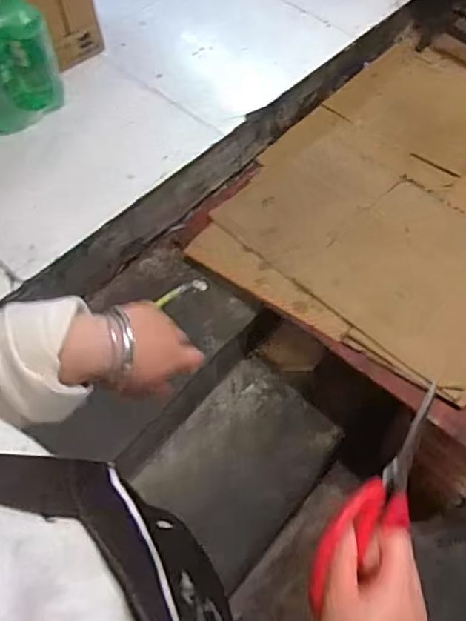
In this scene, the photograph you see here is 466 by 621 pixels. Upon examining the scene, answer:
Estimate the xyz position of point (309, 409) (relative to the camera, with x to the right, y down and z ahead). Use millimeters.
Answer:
(199, 244, 1437)

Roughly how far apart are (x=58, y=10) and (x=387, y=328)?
119.4cm

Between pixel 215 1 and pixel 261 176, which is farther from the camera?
pixel 215 1

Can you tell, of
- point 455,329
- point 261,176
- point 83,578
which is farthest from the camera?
point 261,176

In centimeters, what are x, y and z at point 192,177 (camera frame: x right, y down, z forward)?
(-10.2, -35.0, 142.2)

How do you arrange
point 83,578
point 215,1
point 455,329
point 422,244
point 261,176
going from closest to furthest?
point 83,578 → point 455,329 → point 422,244 → point 261,176 → point 215,1

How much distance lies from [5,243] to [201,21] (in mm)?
976

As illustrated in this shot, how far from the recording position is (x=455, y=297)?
4.121 ft

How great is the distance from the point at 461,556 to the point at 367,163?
3.310ft

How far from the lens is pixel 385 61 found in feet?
5.72

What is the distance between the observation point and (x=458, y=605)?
4.057 feet

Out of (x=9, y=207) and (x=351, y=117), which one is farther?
(x=351, y=117)

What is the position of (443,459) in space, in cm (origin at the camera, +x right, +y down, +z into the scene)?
(47.7, 33.1, 125.1)

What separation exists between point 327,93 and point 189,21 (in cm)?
50.8

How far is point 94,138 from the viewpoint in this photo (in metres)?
1.47

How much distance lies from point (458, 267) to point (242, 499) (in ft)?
2.46

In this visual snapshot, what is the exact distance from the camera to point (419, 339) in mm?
1203

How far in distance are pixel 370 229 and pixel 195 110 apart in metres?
0.58

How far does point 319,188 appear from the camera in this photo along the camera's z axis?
4.825 feet

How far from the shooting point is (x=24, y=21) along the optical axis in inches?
51.03

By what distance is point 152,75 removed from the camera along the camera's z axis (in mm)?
1584

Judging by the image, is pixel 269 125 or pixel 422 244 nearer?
pixel 422 244

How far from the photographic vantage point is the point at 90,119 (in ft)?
4.96
